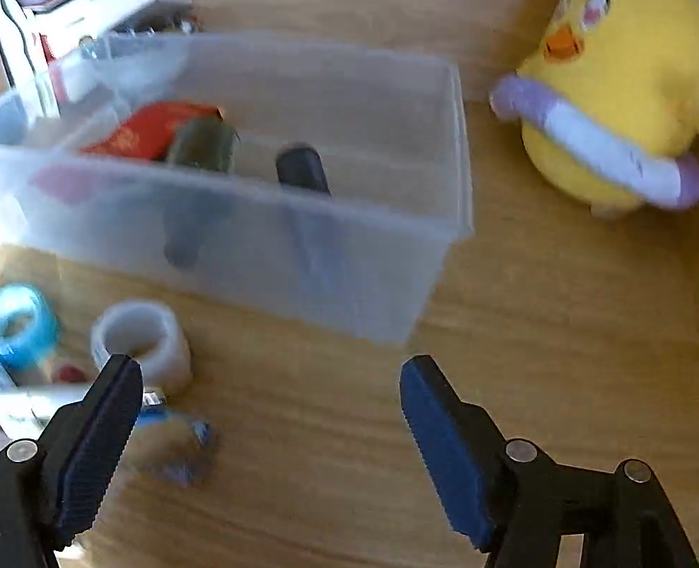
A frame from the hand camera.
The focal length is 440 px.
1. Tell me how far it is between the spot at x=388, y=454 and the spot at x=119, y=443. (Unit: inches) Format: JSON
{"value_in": 4.1}
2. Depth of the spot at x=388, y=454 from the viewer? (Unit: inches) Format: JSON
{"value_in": 6.3}
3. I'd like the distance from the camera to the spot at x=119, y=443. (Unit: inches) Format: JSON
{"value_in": 3.3}
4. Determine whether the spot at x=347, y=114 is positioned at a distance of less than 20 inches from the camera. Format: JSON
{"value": true}
